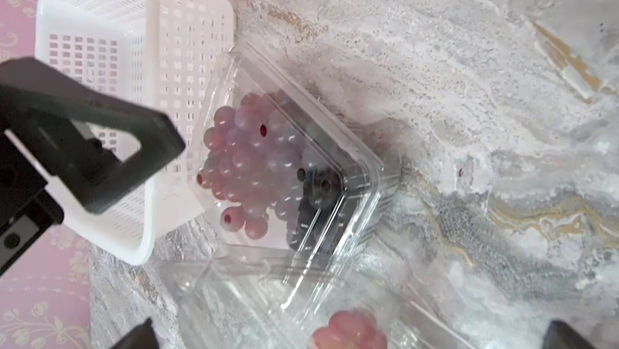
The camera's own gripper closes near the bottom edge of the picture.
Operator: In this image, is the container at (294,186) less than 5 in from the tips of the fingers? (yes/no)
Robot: No.
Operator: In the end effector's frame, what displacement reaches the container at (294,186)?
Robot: 1.3 in left; 2.6 in down; 6.1 in forward.
